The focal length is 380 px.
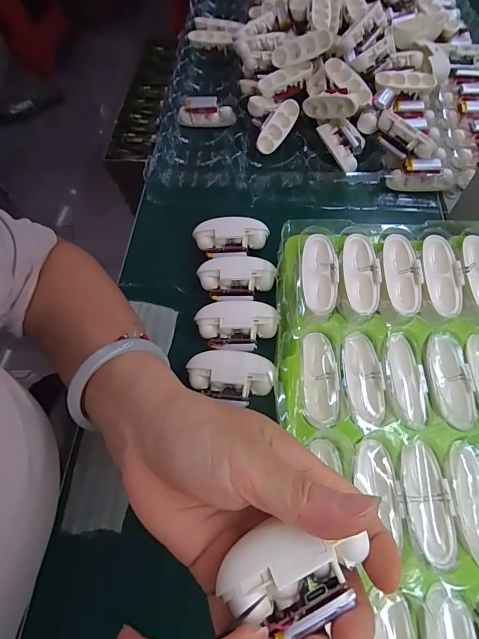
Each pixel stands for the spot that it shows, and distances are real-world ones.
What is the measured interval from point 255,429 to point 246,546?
4.4cm

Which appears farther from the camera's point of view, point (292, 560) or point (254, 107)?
point (254, 107)

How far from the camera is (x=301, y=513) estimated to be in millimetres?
155

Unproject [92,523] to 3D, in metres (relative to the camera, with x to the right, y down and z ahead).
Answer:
(-0.093, 0.130, 0.273)

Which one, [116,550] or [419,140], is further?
[419,140]

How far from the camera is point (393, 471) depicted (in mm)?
247

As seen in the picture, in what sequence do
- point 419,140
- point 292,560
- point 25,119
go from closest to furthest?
point 292,560, point 419,140, point 25,119

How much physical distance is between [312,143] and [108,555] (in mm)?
376

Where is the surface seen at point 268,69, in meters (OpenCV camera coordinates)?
(0.033, -0.277, 0.391)

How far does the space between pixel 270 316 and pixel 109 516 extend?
17.0 centimetres

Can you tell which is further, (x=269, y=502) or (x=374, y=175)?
(x=374, y=175)

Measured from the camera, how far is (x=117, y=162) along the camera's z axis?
1.12m

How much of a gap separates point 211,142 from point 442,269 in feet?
0.88

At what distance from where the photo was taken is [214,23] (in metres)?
0.45

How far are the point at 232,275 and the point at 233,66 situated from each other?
0.928 ft

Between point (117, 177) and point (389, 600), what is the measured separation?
1.19 meters

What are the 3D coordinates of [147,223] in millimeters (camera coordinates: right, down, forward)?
(-87, -95, 368)

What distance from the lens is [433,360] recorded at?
0.27m

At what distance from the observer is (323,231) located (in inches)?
11.52

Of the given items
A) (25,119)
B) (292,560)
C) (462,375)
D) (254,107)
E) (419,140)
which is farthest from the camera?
(25,119)

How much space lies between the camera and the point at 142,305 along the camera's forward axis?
0.33 meters

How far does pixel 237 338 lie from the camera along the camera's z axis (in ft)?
0.97

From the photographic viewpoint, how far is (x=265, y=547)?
162 mm
